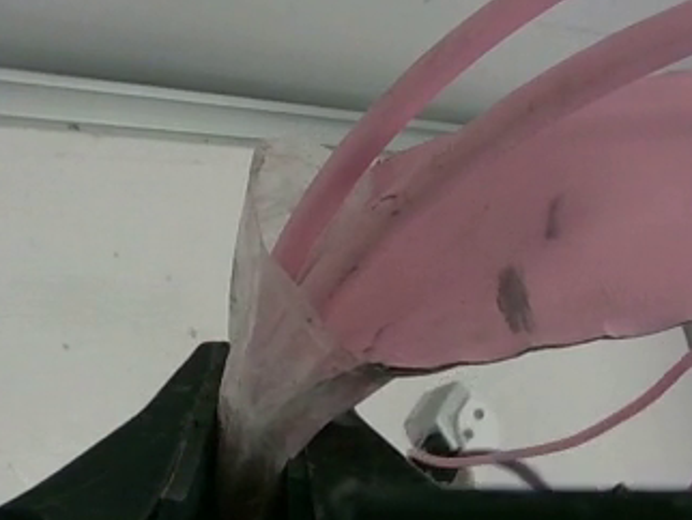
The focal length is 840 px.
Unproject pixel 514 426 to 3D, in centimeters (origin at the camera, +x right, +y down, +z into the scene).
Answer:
(15.1, 15.1, 78.1)

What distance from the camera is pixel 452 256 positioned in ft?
0.325

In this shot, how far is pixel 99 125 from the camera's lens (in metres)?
0.649

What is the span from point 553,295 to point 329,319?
0.025 meters

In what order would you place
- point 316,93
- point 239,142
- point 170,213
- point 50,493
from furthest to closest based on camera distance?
point 316,93 → point 239,142 → point 170,213 → point 50,493

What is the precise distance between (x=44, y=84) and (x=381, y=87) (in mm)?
319

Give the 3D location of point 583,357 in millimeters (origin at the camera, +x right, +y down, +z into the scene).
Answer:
(238, 98, 872)

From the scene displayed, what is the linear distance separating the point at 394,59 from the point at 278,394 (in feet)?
2.295

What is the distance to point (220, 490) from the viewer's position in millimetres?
104

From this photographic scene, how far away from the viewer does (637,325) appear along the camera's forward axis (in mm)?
92

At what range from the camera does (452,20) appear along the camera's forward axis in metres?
0.728

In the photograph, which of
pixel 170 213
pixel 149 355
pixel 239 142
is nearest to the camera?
pixel 149 355

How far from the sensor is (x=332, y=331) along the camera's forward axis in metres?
0.099

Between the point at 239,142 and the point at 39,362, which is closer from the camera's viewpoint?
the point at 39,362

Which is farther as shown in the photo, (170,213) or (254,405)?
(170,213)

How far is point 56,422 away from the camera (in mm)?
544

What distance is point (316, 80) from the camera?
76.8 cm

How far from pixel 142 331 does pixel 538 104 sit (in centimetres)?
53.1

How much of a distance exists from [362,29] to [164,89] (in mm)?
173

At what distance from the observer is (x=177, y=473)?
8.8cm

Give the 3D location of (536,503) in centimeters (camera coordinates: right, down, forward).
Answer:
(0.8, 1.0, 3.6)

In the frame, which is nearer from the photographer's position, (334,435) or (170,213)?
(334,435)
